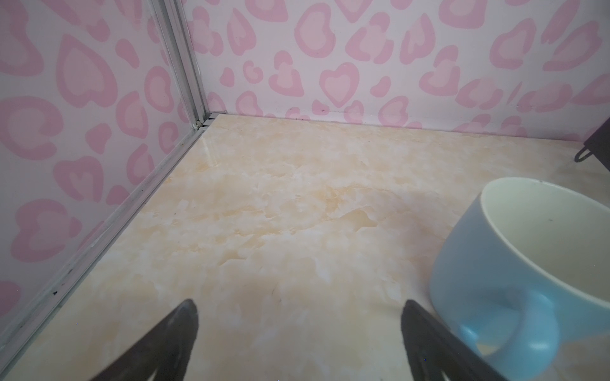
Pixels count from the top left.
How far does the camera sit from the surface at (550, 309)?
0.101 metres

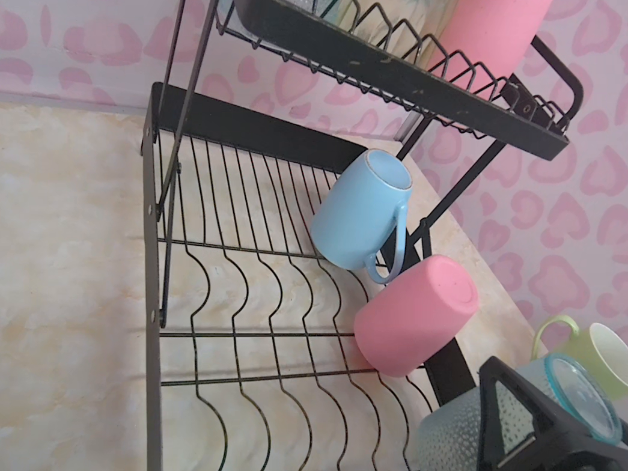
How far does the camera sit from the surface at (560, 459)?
0.182 metres

